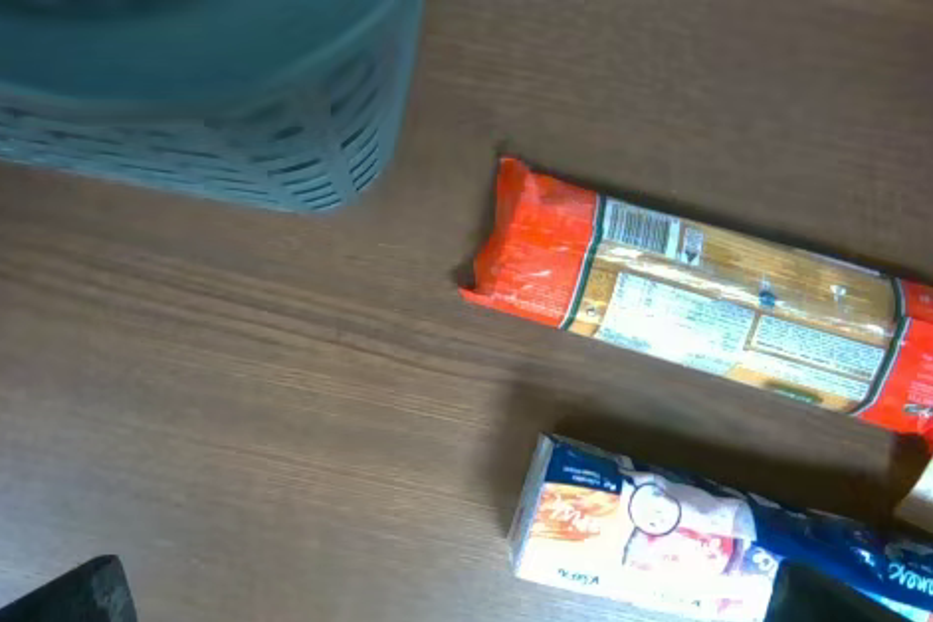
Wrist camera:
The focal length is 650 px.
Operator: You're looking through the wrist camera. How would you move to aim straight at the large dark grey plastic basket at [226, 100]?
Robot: left: 1.6 inches and up: 2.6 inches
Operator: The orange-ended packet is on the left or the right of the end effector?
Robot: right
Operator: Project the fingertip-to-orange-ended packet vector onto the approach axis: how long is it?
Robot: 10.7 inches
